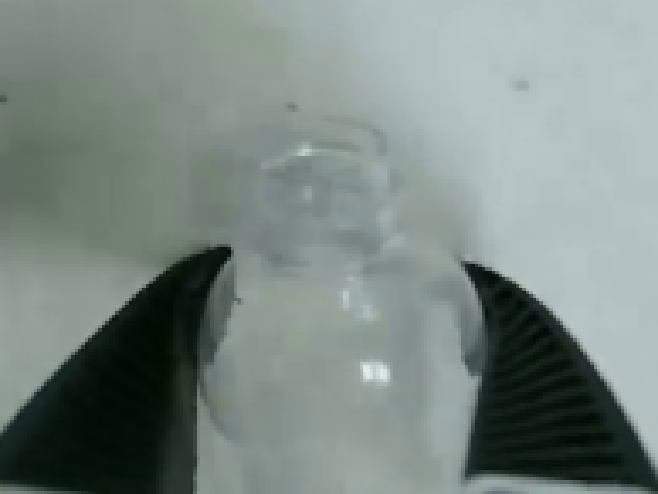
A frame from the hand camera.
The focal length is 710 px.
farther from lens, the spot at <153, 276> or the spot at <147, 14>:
the spot at <153, 276>
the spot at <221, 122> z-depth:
115 millimeters
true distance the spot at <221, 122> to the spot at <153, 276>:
33 millimeters
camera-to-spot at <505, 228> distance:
123 millimeters
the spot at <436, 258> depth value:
124 millimeters
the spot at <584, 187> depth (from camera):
119 millimeters
